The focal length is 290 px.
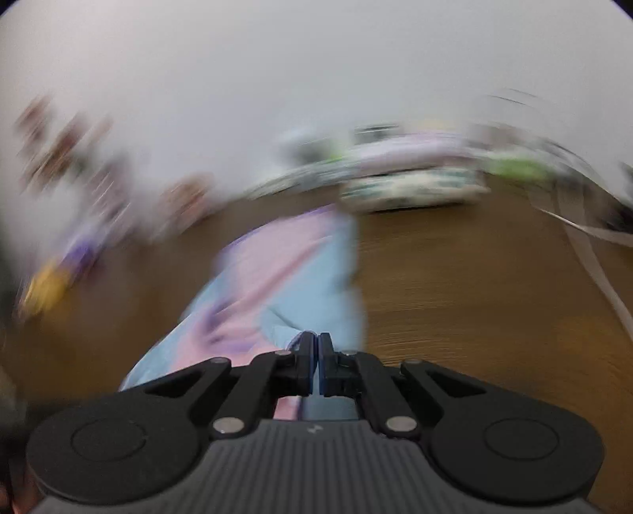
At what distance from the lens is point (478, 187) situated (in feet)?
1.131

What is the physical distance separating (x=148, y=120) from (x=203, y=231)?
37.6 centimetres

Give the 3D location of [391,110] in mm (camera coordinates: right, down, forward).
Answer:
(151, -326, 535)

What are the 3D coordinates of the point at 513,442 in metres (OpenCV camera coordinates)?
(0.040, 0.036, 0.043)

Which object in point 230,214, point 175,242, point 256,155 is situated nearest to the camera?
point 175,242

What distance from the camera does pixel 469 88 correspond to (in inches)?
17.77

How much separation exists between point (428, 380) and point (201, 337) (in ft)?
0.703

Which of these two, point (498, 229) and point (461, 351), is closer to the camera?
point (461, 351)

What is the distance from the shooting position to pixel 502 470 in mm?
36

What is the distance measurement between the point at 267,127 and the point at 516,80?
535 mm

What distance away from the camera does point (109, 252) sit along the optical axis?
510mm

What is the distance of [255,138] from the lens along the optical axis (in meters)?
0.592

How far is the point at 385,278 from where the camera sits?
0.296 m

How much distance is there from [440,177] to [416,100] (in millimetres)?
272

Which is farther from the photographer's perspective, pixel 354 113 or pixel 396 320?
pixel 354 113

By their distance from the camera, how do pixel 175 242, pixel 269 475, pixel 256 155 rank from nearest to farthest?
1. pixel 269 475
2. pixel 175 242
3. pixel 256 155

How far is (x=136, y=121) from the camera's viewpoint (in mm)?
571

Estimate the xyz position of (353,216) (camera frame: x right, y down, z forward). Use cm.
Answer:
(5.3, -7.9, 43.6)

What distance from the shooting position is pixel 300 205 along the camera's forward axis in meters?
0.511

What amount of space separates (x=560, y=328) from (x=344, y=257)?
0.801ft

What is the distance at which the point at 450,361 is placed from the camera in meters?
0.195

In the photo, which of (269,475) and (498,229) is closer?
(269,475)

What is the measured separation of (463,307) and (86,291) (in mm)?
533
